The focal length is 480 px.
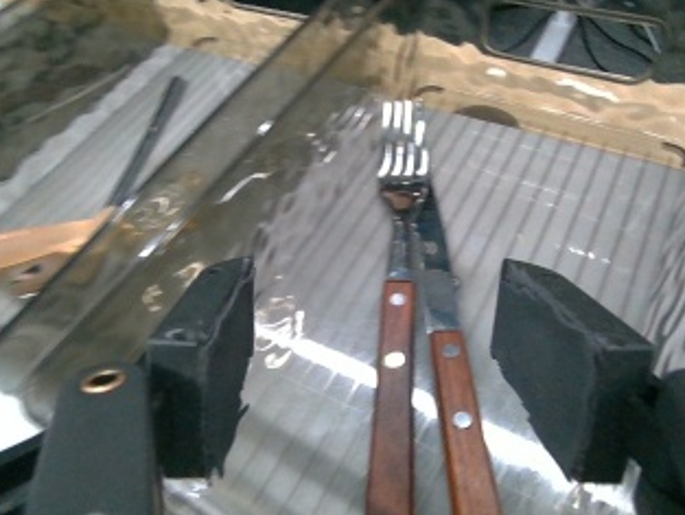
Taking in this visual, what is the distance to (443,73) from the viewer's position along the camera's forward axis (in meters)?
0.278

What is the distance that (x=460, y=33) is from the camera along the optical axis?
0.846 feet

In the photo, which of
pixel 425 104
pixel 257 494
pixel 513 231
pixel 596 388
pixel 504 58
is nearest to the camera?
pixel 596 388

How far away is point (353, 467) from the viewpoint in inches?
6.89

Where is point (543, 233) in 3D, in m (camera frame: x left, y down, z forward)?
(-0.094, -0.011, 0.225)

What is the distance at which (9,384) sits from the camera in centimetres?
14.3

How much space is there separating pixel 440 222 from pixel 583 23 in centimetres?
11.6

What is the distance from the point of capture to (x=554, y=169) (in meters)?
0.246

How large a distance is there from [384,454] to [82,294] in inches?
4.57

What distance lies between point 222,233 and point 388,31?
0.135 metres

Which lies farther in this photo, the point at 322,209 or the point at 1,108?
the point at 1,108

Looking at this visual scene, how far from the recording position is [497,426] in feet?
0.587

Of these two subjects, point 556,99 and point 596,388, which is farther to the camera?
point 556,99

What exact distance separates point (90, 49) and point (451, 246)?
25.6 cm

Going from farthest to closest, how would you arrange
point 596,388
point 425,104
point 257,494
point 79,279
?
point 425,104
point 257,494
point 79,279
point 596,388

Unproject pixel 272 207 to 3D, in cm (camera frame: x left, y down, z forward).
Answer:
(2.9, -2.1, 19.8)

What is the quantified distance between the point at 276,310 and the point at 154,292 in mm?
70

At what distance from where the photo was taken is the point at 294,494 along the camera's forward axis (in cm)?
17.2

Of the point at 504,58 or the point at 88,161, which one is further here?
the point at 88,161

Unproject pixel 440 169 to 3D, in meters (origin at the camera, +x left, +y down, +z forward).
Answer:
(-0.052, -0.046, 0.253)

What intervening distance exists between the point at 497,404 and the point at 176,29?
1.068ft

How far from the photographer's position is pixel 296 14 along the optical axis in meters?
0.303

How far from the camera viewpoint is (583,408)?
74 mm
